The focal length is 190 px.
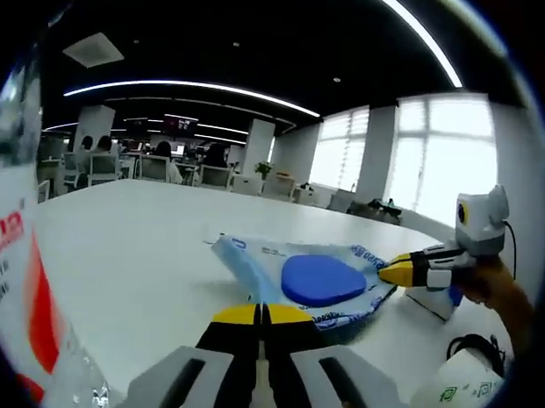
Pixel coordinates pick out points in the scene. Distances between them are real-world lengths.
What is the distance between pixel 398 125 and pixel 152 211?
3256 mm

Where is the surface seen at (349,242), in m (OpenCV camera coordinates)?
(0.198, 0.096, 0.439)

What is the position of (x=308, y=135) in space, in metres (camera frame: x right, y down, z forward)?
(1.056, -2.012, 5.123)

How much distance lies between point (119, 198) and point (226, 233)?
0.320 meters

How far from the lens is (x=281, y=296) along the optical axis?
0.142 metres

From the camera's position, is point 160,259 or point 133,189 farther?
point 133,189

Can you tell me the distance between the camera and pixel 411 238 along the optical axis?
0.781m

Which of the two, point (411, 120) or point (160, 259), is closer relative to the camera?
point (160, 259)

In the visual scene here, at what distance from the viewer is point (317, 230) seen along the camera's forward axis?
1.627ft

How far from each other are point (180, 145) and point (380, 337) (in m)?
3.500

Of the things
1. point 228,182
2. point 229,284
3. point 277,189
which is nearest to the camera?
point 229,284

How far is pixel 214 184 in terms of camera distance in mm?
2570

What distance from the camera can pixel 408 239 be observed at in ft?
2.297

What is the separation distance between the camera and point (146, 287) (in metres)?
0.129

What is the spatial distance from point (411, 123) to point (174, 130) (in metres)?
3.842

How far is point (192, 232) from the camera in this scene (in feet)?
0.938

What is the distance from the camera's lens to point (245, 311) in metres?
0.088

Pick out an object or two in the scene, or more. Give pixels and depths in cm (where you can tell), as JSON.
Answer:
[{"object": "white table", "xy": [138, 249], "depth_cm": 18.4}, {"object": "red label", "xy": [19, 284]}, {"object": "white paper cup", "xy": [458, 390]}]
